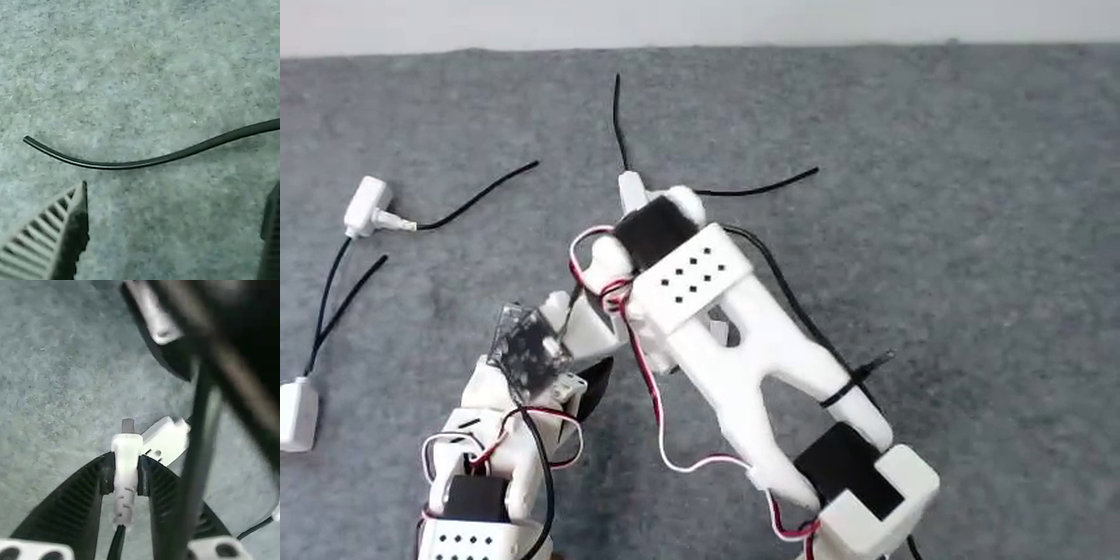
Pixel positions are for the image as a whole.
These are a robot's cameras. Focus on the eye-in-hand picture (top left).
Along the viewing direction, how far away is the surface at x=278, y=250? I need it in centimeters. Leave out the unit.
8.9

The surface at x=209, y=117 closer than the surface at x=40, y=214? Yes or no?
no

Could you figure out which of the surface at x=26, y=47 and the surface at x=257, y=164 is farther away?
surface at x=26, y=47

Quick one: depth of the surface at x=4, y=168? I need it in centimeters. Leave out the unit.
18.9

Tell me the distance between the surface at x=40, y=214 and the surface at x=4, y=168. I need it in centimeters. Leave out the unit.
8.9

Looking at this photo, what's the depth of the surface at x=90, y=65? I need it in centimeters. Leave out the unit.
20.8

